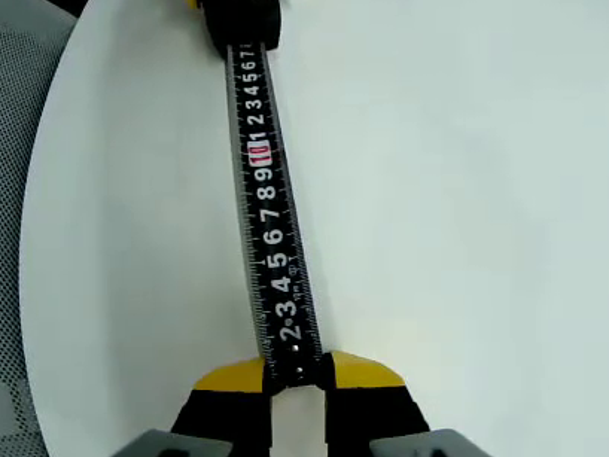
the black tape measure @ column 279, row 288_width:
0.9 in
the black tape measure @ column 279, row 288 distance from lens:
4.9 in
